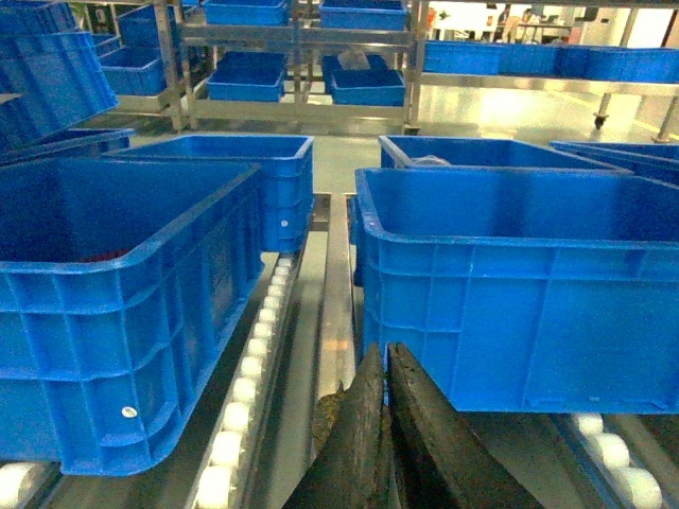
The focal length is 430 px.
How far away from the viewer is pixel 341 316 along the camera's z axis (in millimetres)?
518

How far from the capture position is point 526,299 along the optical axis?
0.329 meters

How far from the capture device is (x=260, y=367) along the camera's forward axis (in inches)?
17.54

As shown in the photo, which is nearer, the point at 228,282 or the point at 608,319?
the point at 608,319

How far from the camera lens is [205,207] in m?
0.379

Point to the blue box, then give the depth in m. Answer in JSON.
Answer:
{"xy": [106, 318], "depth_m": 0.257}

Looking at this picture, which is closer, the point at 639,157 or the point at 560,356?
the point at 560,356

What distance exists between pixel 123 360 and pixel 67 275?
2.55 inches

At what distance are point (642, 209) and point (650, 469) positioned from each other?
37.4 centimetres

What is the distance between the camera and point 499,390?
0.365 metres

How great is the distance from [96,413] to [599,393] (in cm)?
39.6

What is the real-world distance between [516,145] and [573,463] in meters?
0.803

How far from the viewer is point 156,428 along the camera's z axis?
0.989 ft

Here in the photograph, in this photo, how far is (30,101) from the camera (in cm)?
75.1

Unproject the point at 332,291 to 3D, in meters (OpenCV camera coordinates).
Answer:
(-0.023, 0.036, 0.576)

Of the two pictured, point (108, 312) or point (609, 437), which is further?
point (609, 437)

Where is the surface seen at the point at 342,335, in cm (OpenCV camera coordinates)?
(-0.9, 8.0, 48.2)

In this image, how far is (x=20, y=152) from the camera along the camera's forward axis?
0.684 m
